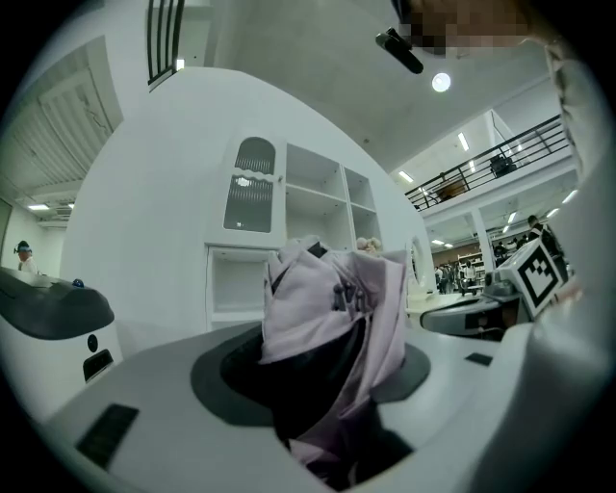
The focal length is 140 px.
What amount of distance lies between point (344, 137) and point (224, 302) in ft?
5.909

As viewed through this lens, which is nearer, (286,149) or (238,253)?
(238,253)

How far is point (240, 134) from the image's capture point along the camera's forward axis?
20.51 inches

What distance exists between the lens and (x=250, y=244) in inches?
17.54

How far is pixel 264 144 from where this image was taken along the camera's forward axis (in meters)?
0.569

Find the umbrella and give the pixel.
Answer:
(331, 324)

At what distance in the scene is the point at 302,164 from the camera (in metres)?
0.777

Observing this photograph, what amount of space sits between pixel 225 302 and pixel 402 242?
151.1cm

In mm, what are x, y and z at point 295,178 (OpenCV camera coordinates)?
(-82, -443, 866)

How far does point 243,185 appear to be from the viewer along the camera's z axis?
48.3 centimetres

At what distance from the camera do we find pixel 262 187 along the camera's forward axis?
517mm

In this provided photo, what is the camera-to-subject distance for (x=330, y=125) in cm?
128.8

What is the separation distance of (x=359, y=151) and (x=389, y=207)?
0.706 metres

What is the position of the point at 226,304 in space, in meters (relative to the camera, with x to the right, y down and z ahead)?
(-0.348, 0.242, 0.554)

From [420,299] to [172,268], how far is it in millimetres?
1789

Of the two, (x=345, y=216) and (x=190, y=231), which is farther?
(x=345, y=216)

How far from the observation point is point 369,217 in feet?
2.880

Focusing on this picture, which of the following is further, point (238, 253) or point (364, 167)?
point (364, 167)
